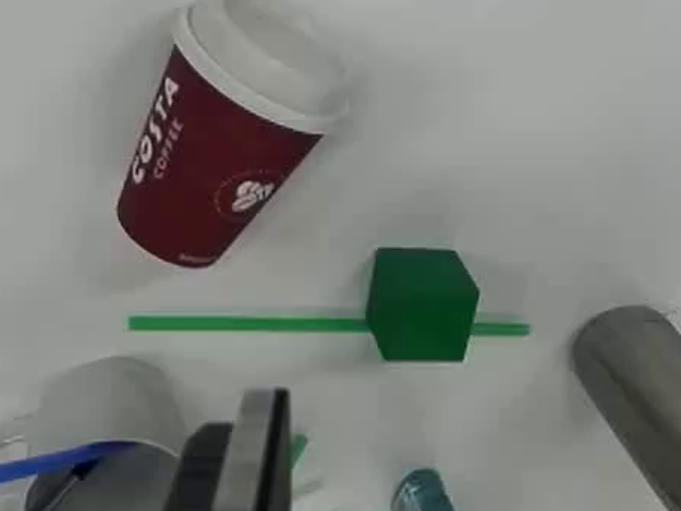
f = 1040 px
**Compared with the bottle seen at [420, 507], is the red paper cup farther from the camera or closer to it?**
Closer.

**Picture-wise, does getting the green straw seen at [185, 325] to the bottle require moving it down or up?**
Down.

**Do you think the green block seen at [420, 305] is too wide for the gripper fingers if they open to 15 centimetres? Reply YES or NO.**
NO.

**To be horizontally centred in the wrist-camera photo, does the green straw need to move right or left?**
Right.

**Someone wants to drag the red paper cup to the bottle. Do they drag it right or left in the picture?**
Right.

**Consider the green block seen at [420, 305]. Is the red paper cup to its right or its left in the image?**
Left.

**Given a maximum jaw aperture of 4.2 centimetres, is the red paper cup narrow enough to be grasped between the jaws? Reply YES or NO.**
NO.

